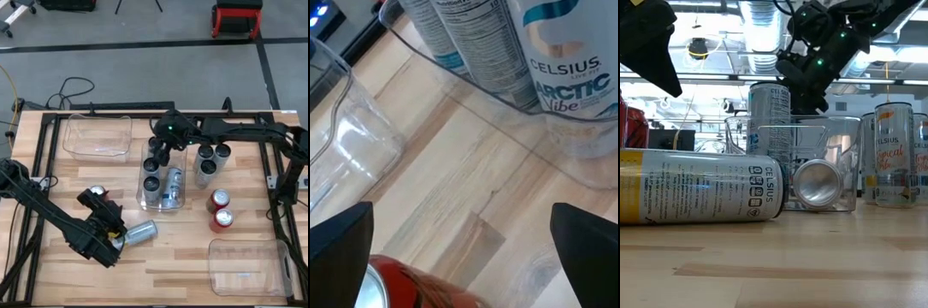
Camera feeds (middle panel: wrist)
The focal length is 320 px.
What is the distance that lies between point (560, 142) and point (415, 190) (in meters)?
0.142

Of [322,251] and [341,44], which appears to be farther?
[341,44]

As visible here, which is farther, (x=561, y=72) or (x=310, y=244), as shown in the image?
(x=561, y=72)

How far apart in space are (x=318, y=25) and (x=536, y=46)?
2977 millimetres

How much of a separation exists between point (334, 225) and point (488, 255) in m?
0.191

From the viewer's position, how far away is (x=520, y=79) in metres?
0.261

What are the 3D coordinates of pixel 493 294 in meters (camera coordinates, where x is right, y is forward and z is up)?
(0.022, 0.237, -0.106)

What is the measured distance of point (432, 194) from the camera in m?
0.302

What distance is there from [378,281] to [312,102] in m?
0.402

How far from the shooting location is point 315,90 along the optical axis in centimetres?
46.4

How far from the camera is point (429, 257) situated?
27.1cm

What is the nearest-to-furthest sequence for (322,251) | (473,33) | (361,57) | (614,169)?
(322,251), (473,33), (614,169), (361,57)

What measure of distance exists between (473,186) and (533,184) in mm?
54

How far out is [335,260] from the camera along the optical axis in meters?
0.073

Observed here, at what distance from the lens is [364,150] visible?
37.1 cm

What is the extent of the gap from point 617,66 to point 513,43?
83 mm

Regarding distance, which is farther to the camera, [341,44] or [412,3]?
[341,44]

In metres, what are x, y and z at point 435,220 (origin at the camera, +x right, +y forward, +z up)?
(-0.027, 0.287, -0.061)

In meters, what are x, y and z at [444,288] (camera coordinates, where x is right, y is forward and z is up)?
(-0.012, 0.180, -0.078)

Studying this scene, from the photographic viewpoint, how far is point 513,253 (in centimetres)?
24.6

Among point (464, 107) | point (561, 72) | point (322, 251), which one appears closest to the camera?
point (322, 251)

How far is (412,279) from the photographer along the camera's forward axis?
153mm

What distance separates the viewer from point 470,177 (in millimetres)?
295
